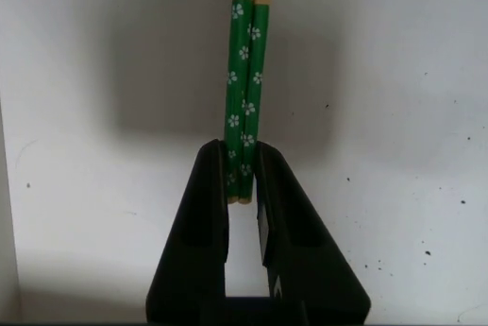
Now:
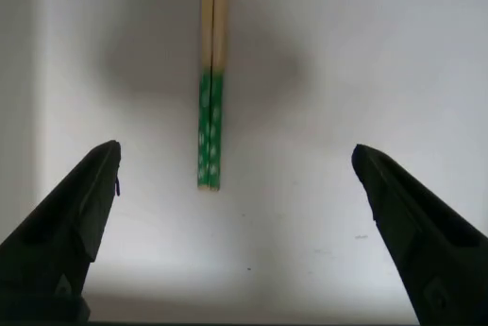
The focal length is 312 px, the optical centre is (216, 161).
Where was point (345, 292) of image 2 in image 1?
[397, 311]
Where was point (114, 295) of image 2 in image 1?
[104, 296]
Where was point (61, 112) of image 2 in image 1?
[16, 61]
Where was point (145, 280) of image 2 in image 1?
[142, 282]
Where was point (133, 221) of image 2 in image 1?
[125, 212]
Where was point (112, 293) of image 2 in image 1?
[101, 294]
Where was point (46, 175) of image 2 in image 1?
[4, 149]
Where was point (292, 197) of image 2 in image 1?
[342, 192]
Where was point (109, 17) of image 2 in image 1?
out of view
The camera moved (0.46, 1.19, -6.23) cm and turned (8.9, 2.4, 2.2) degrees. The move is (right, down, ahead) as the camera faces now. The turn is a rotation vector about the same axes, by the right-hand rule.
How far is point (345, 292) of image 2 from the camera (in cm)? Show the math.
In image 1: (397, 311)
Lens distortion: small
Corrected for the turn = (397, 311) rotated by (-8.9, -2.4, -2.2) degrees = (402, 364)
Parallax in y = 364 - 292 = 72 px
Pixels from centre = 364 - 161 = 203 px
Depth = (focal length * move down - pixels from centre * move ahead) / parallax = (312 * 1.19 - 203 * (-6.23)) / 72 = (371.28 - (-1264.69)) / 72 = 1635.97 / 72 = 22.7 cm
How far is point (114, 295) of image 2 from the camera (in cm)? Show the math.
In image 1: (104, 296)
Lens distortion: small
Corrected for the turn = (104, 296) rotated by (-8.9, -2.4, -2.2) degrees = (85, 366)
Parallax in y = 366 - 295 = 71 px
Pixels from centre = 366 - 161 = 205 px
Depth = (focal length * move down - pixels from centre * move ahead) / parallax = (312 * 1.19 - 205 * (-6.23)) / 71 = (371.28 - (-1277.15)) / 71 = 1648.43 / 71 = 23.2 cm
